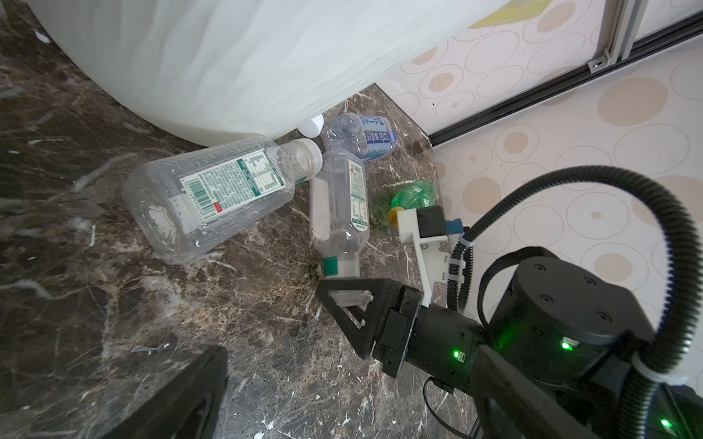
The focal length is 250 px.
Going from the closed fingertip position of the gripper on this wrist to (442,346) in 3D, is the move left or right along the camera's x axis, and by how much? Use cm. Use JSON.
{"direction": "right", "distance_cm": 7.8}

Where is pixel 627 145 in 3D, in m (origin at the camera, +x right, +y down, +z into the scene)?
(0.626, -0.156, 0.550)

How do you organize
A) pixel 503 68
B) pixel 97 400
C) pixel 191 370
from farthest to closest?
pixel 503 68, pixel 97 400, pixel 191 370

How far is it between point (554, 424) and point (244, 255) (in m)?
0.22

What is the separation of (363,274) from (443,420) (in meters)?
0.32

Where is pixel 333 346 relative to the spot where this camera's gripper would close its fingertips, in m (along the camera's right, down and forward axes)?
(-0.016, 0.085, 0.188)

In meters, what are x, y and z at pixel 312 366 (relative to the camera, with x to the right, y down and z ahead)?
(-0.037, 0.142, 0.254)

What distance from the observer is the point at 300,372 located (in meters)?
0.24

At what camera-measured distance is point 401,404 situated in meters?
0.36

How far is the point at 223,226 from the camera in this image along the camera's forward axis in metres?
0.15

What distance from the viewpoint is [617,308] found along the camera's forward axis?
142mm

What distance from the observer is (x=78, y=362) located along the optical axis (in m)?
0.14

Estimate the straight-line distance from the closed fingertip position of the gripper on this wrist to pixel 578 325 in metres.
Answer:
0.13

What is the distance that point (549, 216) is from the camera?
2.046 ft

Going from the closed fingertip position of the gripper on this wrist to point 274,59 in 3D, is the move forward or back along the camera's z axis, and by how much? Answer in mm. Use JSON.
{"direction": "forward", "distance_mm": 36}

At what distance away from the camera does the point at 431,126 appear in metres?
0.77

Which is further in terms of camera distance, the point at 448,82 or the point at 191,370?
the point at 448,82

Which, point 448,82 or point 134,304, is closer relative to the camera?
point 134,304

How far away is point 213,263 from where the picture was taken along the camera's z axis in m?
0.20

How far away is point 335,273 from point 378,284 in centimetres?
5.6

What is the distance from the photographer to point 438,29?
12.9cm

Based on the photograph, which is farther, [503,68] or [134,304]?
[503,68]

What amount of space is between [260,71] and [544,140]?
0.77 m

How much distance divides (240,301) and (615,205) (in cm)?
78.1

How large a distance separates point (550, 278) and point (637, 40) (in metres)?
0.74

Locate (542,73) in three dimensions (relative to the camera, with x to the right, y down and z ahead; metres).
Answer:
(0.479, -0.338, 0.605)

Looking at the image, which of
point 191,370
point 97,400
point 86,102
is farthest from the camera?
point 86,102
